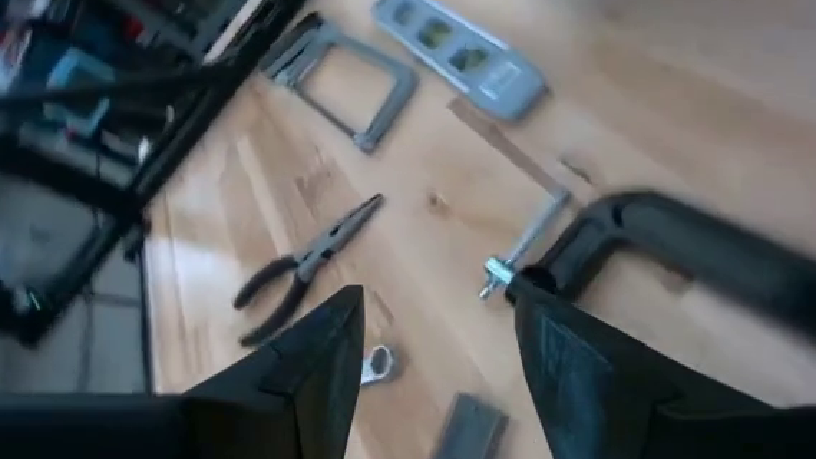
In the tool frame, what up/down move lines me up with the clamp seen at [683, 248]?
21 mm down.

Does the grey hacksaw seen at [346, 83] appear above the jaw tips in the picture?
Yes.

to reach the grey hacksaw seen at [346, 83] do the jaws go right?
No.

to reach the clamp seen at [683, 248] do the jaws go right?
Yes.

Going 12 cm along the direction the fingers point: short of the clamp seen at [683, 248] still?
No.

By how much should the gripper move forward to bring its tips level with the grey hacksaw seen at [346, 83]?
346 mm.

